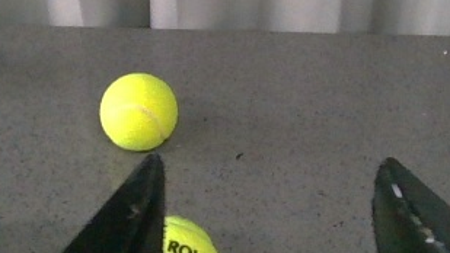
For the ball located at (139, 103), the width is seven centimetres.
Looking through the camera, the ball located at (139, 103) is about forty-nine centimetres away.
